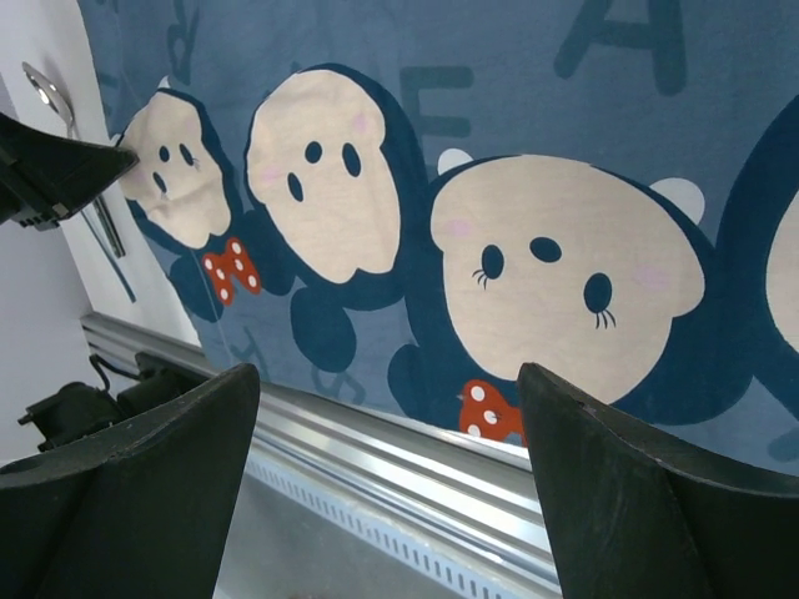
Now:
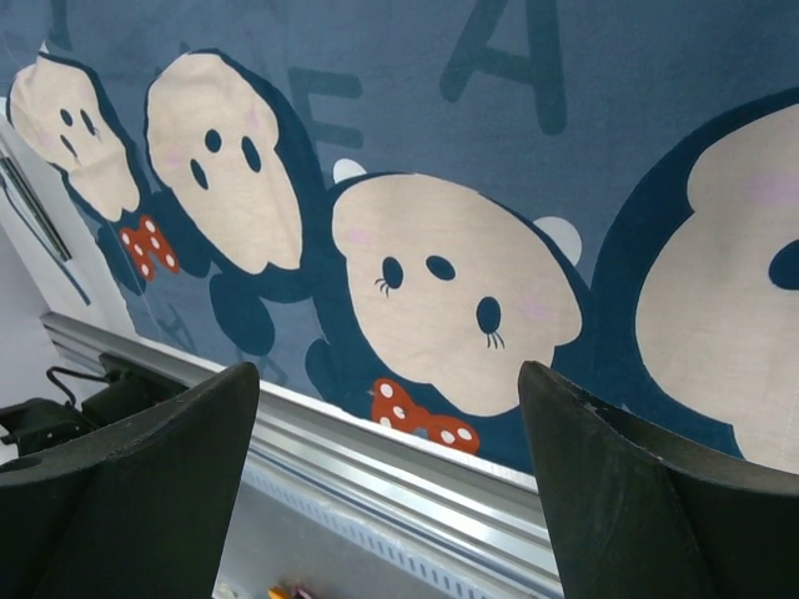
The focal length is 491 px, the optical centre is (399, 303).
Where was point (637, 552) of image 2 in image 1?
on the gripper
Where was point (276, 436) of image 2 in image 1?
[308, 431]
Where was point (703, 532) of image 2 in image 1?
on the gripper
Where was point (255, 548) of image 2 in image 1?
[268, 562]
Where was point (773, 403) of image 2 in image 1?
out of view
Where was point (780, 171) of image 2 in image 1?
out of view
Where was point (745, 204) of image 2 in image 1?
out of view
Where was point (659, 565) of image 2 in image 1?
on the gripper
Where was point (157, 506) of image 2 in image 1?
on the gripper
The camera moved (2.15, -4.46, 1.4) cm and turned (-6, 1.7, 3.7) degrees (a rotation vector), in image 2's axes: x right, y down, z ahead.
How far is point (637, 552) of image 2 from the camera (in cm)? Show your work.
Same point in image 1: it moves with the camera, so can't triangulate
Depth ~ 8.0 cm
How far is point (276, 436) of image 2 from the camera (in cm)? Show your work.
Same point in image 1: (308, 431)
Lens distortion: small
Without the rotation = (308, 431) rotated by (6, -1.7, -3.7) degrees = (302, 384)
Disparity in y = 384 - 436 = -52 px
Pixels from centre = 384 - 303 = 81 px
Depth = (focal length * move down - pixels from centre * move ahead) / disparity = (491 * (-4.46) - 81 * 1.4) / (-52) = (-2189.86 - 113.4) / (-52) = -2303.26 / (-52) = 44.3 cm
